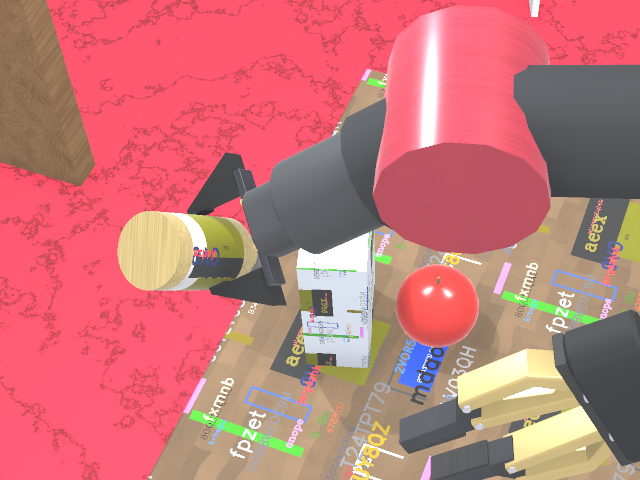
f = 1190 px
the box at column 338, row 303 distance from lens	1.06 meters.
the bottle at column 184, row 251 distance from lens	0.81 meters.
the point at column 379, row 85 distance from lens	1.37 meters.
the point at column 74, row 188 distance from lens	2.37 meters.
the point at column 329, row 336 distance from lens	1.11 meters.
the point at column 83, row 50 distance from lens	2.61 meters.
